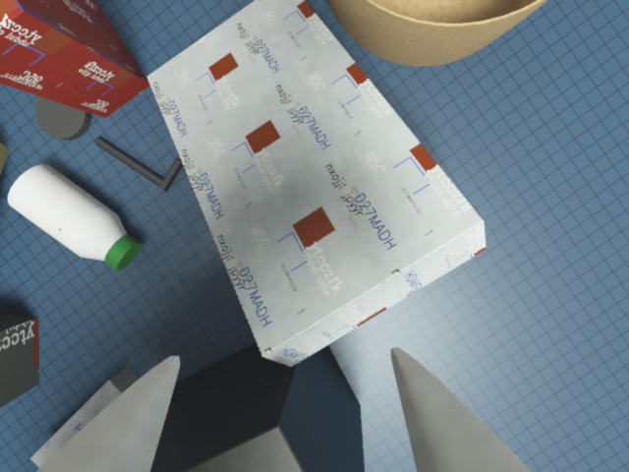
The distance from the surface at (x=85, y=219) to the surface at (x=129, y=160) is 66 mm.
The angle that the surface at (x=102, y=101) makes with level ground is 90°.
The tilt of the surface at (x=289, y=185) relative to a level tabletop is 32°.
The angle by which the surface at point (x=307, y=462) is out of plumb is 0°.
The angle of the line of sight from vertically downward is 6°.
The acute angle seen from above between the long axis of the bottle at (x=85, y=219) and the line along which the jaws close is 37°.
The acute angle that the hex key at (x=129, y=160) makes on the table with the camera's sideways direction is 33°.
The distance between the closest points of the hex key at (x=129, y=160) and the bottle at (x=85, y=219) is 39 mm.
